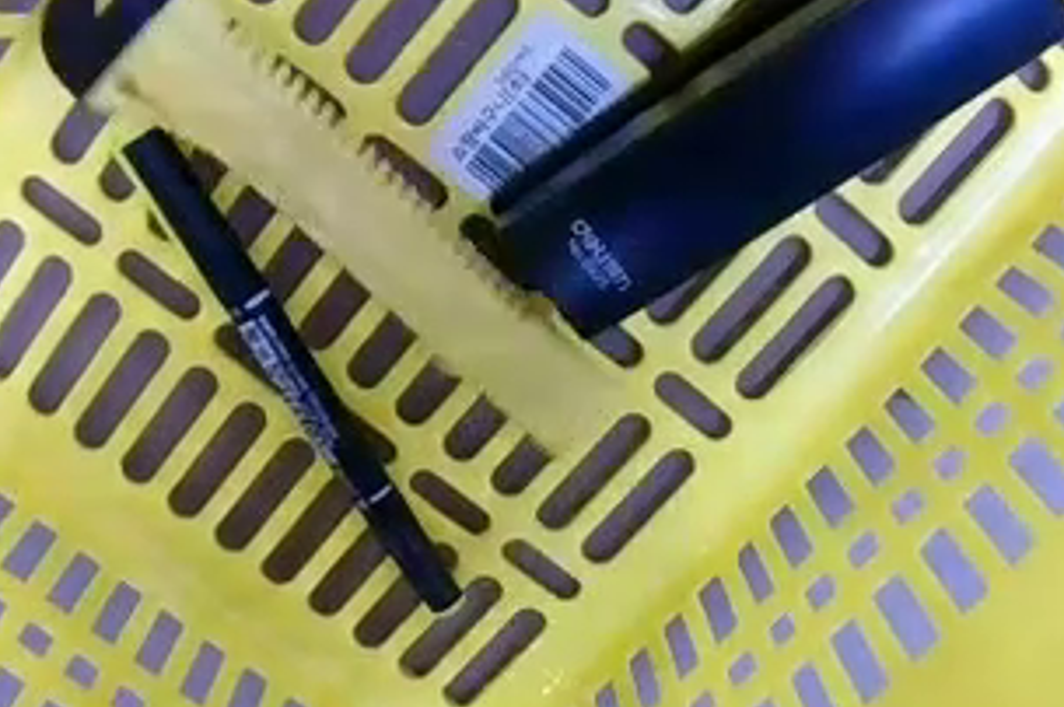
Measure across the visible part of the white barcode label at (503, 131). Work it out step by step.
True size ≈ 4.0 cm
Endpoints: (454, 181), (587, 47)
Size in the image = sqrt((587 - 454)^2 + (181 - 47)^2) = 189 px
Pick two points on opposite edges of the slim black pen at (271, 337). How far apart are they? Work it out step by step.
True size ≈ 12.4 cm
Endpoints: (143, 138), (444, 606)
Size in the image = sqrt((444 - 143)^2 + (606 - 138)^2) = 556 px
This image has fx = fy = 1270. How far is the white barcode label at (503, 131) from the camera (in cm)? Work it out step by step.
Distance from the camera = focal length * true size / size in the image = 1270 * 4.0 / 189 = 26.9 cm
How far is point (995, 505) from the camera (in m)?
0.220
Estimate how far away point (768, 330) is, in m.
0.277
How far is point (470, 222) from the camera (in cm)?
26.1
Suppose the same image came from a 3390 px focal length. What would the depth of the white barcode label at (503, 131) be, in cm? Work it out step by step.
Distance from the camera = focal length * true size / size in the image = 3390 * 4.0 / 189 = 71.7 cm
